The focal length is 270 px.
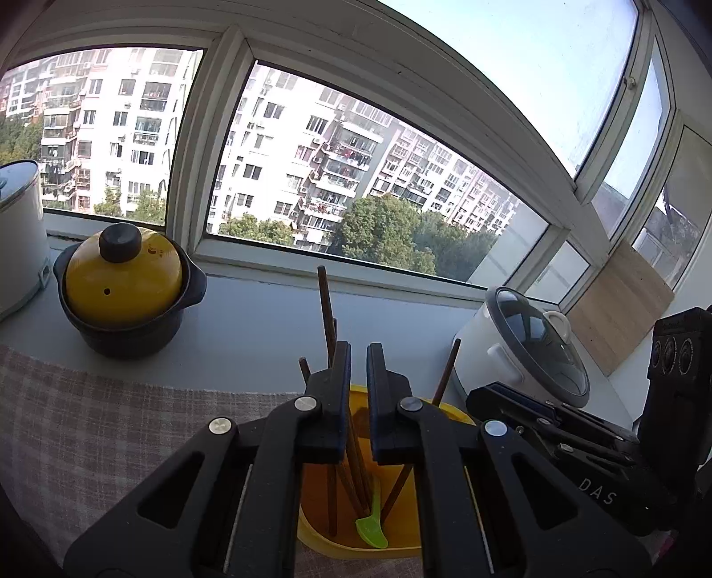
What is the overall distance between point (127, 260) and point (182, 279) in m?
0.068

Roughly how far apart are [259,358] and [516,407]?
0.284m

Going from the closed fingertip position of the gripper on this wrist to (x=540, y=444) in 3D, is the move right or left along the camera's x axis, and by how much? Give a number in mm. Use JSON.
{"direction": "right", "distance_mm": 80}

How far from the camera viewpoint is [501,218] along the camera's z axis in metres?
0.599

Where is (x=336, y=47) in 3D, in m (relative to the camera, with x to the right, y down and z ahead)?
(-0.023, -0.264, 0.226)

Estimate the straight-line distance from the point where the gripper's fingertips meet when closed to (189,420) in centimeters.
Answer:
20.9

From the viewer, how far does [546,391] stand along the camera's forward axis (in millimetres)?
275

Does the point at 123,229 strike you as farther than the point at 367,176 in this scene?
No

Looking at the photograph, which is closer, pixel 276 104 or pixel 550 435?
pixel 550 435

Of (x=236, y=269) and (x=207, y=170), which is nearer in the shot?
(x=207, y=170)

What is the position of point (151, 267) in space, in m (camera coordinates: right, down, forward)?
(-0.202, -0.013, 0.215)

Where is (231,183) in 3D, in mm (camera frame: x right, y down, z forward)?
(-188, -146, 362)

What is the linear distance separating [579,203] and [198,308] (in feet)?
3.066

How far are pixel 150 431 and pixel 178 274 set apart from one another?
0.547 ft

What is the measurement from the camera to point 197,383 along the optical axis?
0.245 meters

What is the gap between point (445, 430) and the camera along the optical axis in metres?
0.064

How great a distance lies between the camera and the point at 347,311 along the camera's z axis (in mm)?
459

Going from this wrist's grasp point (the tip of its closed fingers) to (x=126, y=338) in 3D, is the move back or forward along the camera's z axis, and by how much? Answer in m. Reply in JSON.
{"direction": "forward", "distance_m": 0.048}

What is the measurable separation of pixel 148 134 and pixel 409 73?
0.363 metres

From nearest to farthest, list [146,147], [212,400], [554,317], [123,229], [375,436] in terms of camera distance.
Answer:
[375,436] → [123,229] → [212,400] → [146,147] → [554,317]

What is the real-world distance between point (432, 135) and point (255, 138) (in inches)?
10.88

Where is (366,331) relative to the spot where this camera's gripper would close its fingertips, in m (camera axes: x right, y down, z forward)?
(0.017, 0.046, 0.312)

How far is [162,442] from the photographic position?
0.175 metres

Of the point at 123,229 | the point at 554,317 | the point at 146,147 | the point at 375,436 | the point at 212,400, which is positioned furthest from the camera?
the point at 554,317

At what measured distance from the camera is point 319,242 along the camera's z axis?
0.491m

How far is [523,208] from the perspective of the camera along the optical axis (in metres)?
0.598

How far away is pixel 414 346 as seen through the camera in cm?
46.6
